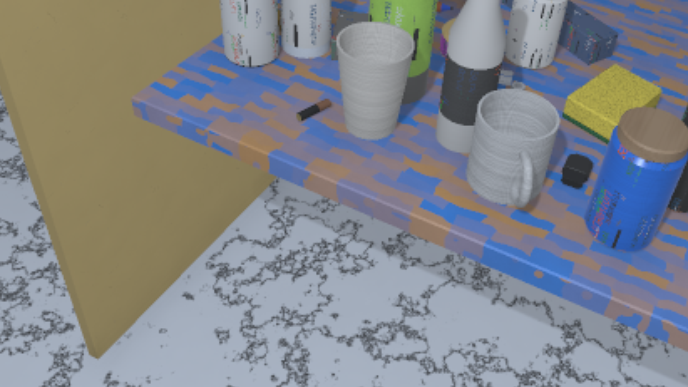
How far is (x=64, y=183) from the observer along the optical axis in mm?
1121

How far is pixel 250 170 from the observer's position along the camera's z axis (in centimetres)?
159.0

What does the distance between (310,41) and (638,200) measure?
453mm

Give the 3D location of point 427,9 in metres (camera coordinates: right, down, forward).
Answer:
(0.092, -0.203, 0.781)

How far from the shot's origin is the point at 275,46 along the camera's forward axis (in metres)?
0.904

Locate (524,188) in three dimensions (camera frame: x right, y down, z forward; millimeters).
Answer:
(174, -5, 685)

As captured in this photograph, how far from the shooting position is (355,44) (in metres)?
0.796

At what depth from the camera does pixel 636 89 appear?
2.779 ft

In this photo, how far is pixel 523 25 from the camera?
882 millimetres

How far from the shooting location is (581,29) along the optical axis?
3.051 feet

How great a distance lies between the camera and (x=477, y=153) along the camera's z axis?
73.3 cm

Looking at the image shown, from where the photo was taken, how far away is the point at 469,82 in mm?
738

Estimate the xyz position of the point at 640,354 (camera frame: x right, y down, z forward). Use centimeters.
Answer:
(57.6, 31.2, 138.5)
